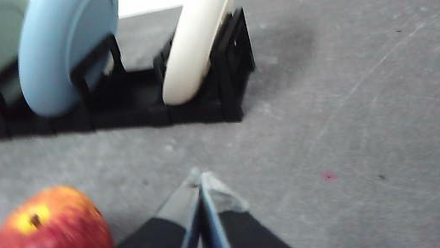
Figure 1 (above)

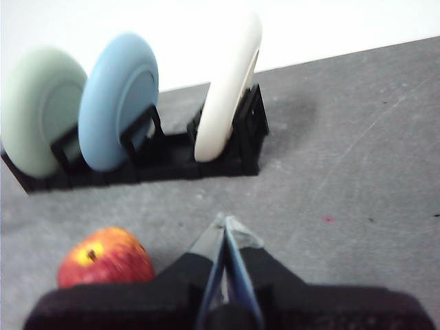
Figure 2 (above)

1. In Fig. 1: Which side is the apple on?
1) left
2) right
1
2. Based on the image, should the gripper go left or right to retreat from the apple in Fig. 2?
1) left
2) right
2
